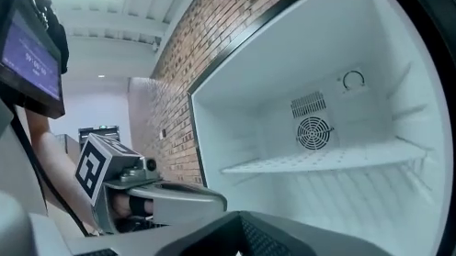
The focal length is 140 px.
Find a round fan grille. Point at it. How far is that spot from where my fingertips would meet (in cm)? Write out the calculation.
Where the fingertips would meet: pixel (232, 204), depth: about 10.7 cm
Round fan grille: pixel (313, 131), depth: about 31.6 cm
Ahead = object depth - fingertip depth = 31.6 - 10.7 = 20.9 cm
Right of the fingertips: about 18.5 cm
Down from the fingertips: about -7.3 cm
Distance = sqrt(ahead^2 + right^2 + down^2) = sqrt(20.9^2 + 18.5^2 + (-7.3)^2) = 28.9 cm
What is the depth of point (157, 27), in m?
1.291
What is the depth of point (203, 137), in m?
0.321
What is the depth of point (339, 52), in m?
0.200
